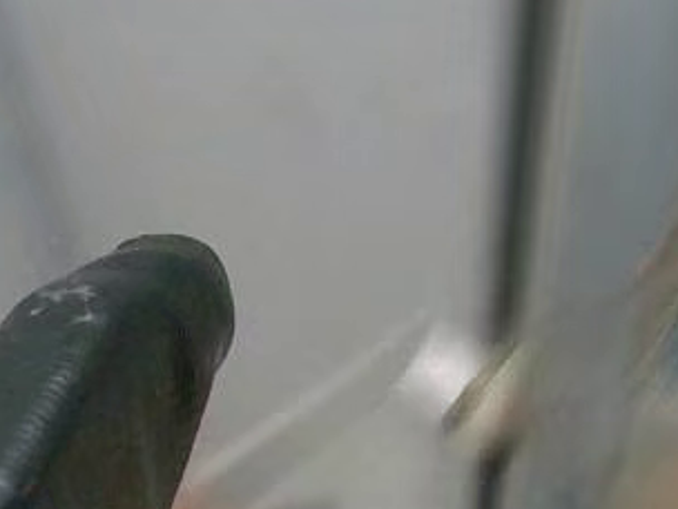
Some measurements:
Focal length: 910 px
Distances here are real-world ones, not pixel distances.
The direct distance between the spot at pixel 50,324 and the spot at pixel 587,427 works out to 180 mm.
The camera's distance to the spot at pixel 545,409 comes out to 227 mm.
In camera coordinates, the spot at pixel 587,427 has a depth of 227 mm.
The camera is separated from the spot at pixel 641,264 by 188 mm.
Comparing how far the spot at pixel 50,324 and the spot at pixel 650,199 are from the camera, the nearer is the spot at pixel 50,324.
